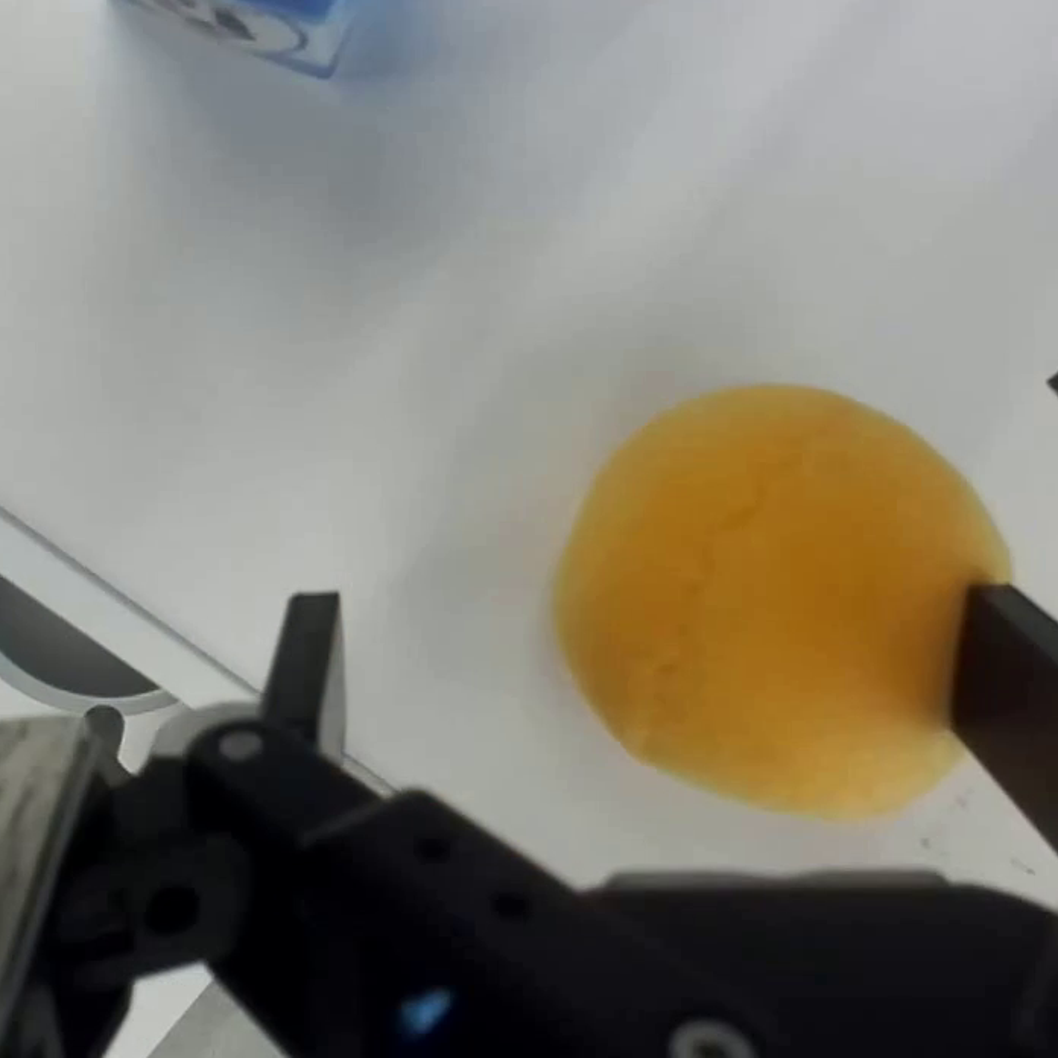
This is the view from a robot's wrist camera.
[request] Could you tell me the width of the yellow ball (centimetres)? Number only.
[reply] 5.8
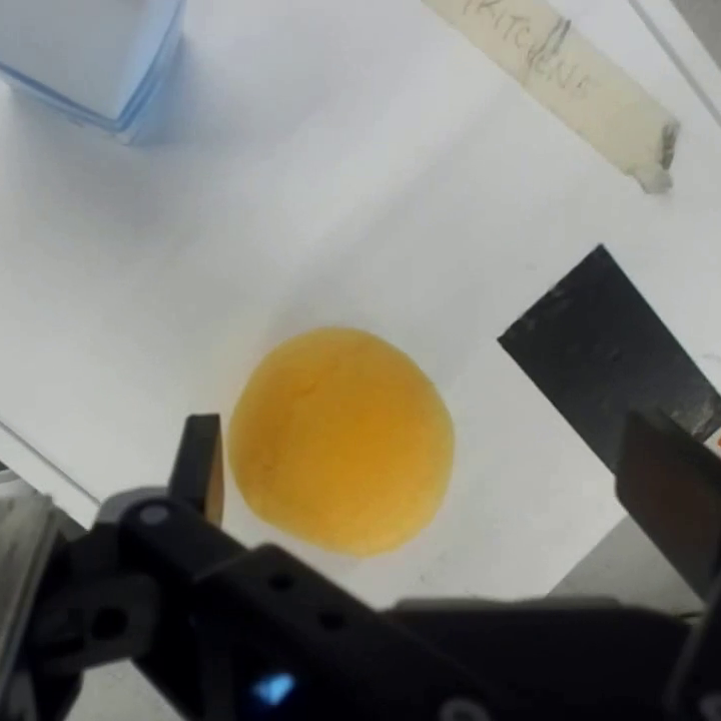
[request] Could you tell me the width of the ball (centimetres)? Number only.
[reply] 6.6
